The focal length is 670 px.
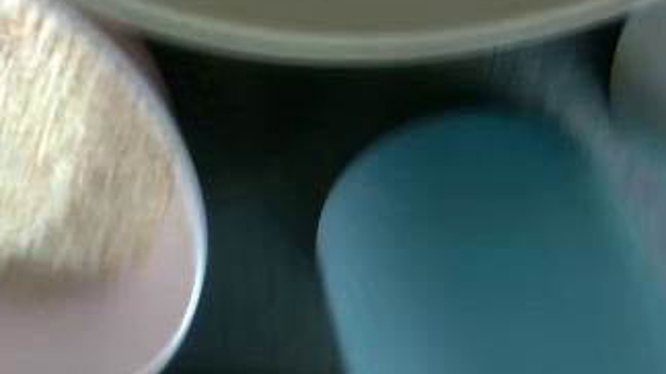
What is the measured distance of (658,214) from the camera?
19.1cm

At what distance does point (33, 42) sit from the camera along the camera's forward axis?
133 mm

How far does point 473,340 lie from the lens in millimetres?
132

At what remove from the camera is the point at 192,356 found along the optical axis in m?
0.210

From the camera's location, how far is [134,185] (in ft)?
0.502

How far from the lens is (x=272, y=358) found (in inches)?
8.38

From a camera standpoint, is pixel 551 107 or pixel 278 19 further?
pixel 551 107

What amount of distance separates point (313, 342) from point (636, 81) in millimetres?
112

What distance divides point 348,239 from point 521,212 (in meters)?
0.041

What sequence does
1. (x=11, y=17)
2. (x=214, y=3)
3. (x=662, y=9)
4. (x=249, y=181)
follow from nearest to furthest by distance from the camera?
1. (x=214, y=3)
2. (x=11, y=17)
3. (x=662, y=9)
4. (x=249, y=181)

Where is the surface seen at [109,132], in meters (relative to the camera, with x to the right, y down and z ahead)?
(-0.050, -0.012, 0.145)

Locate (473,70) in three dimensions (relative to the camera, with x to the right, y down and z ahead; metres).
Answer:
(0.031, -0.026, 0.164)

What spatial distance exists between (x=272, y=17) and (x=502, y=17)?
1.32 inches

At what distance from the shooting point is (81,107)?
0.463ft

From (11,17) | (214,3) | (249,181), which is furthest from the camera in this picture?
(249,181)

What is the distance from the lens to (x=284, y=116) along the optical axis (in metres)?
0.167

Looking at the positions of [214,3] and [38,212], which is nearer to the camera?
[214,3]

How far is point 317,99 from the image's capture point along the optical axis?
165 mm

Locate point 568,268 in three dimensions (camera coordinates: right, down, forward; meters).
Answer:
(0.046, 0.017, 0.143)

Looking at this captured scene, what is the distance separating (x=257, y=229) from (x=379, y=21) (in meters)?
0.090

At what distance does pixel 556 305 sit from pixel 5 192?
0.406ft

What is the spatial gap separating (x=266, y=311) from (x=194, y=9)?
0.389 feet

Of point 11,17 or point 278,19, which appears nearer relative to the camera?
point 278,19
